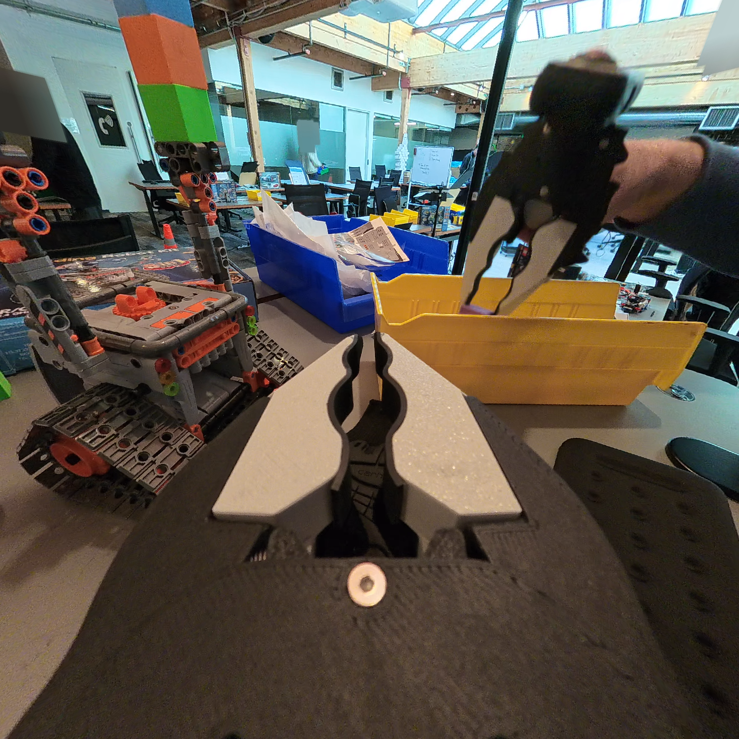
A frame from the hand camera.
range offset the point at (664,479) behind the point at (188,352)	4 cm
distance the point at (465,337) to the point at (188,352)	20 cm
the point at (486,251) to the point at (185,404) depth separation	8 cm
camera depth of the point at (465,337)	26 cm
measured distance the point at (390,495) to the point at (664,479)	26 cm
the point at (246,453) distance from lens	8 cm
depth at the point at (390,495)	7 cm
measured distance the point at (185,404) to the point at (486,251)	26 cm
